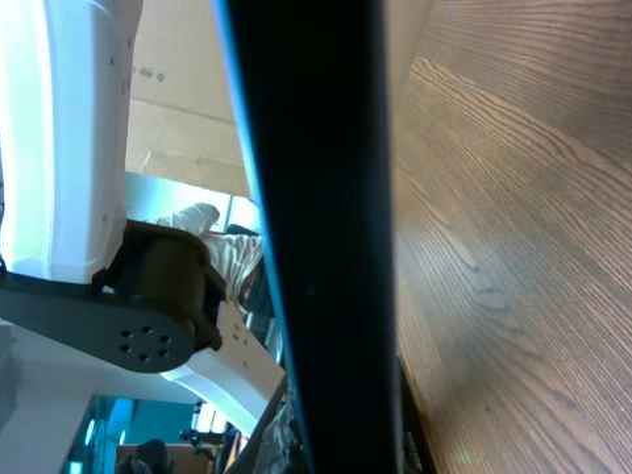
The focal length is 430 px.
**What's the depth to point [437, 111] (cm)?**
Approximately 64.2 cm.

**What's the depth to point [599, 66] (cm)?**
Approximately 34.8 cm.

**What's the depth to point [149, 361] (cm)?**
Approximately 29.5 cm.

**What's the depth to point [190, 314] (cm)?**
Approximately 28.2 cm.

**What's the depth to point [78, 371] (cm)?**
Approximately 500.4 cm.

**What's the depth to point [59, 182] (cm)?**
Approximately 23.3 cm.

